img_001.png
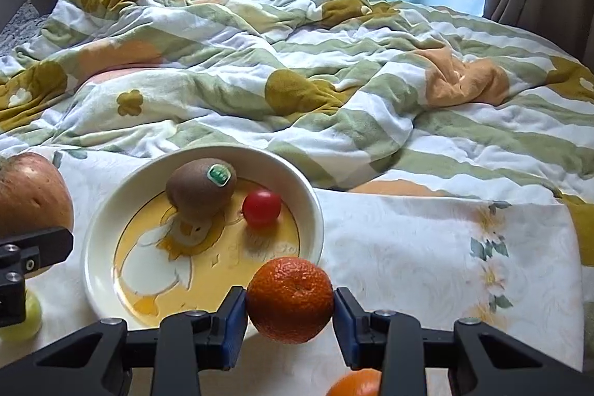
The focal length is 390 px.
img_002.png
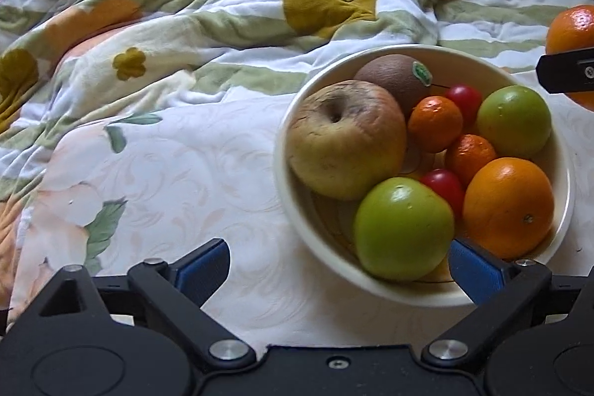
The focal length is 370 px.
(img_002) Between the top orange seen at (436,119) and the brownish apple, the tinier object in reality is the top orange.
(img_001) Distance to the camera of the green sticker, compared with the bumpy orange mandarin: farther.
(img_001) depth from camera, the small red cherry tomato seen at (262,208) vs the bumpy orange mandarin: farther
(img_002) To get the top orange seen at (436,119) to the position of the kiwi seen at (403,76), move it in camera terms 17 millimeters to the left, 31 millimeters up and 20 millimeters forward.
